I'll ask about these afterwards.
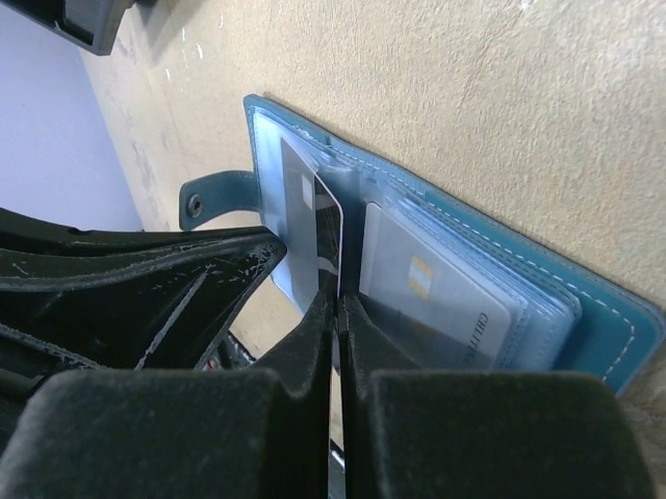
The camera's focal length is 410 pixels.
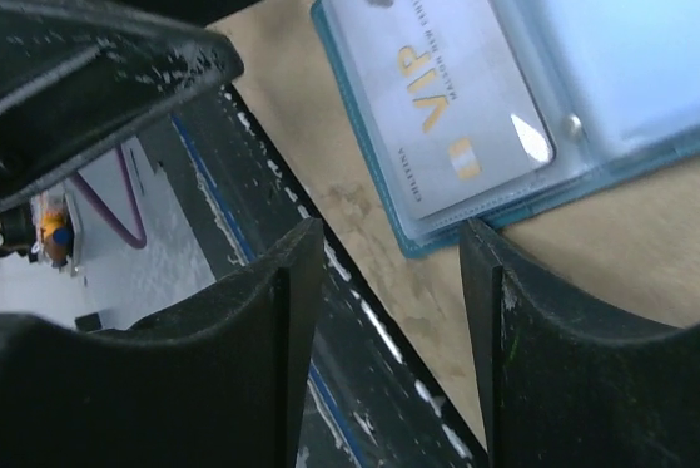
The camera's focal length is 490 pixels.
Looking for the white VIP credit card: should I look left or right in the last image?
right
